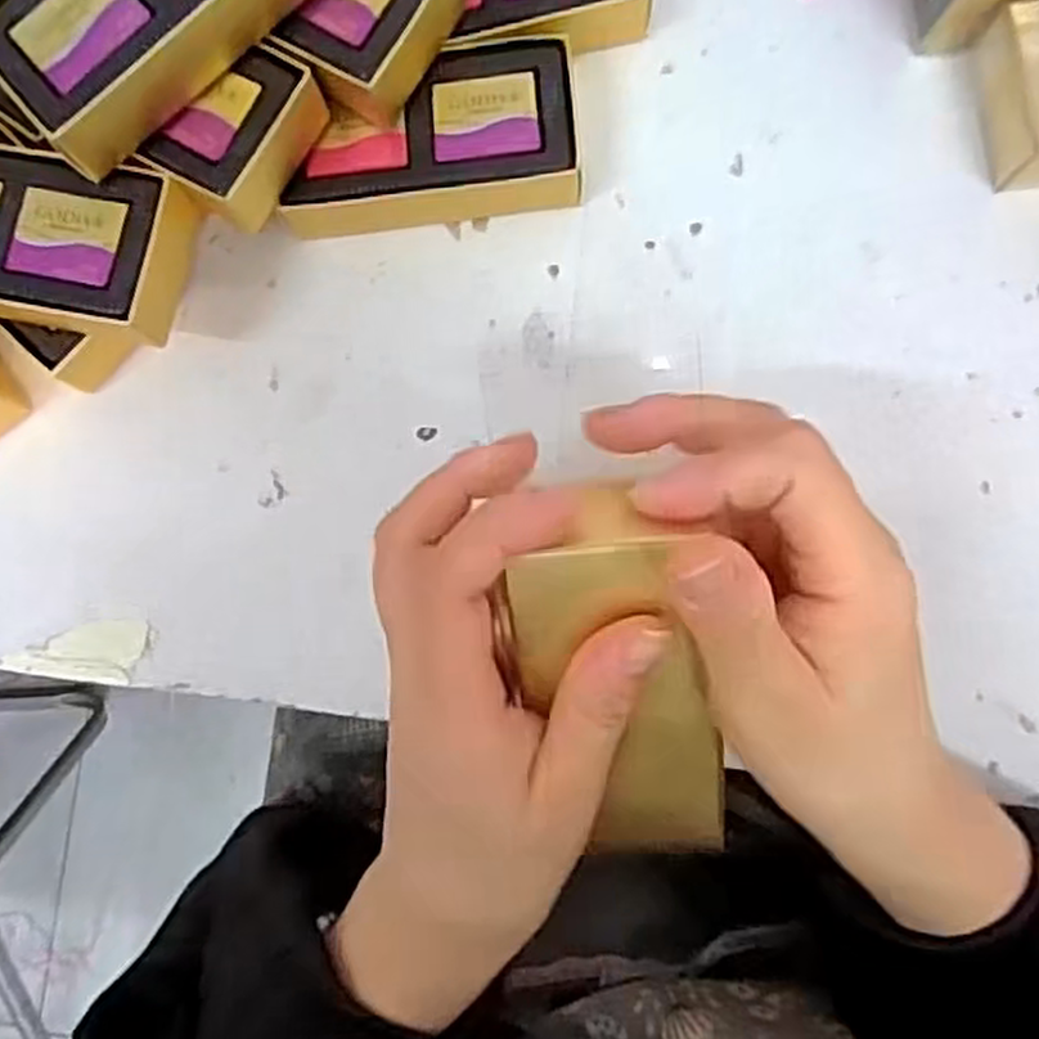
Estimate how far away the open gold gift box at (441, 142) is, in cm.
36.8
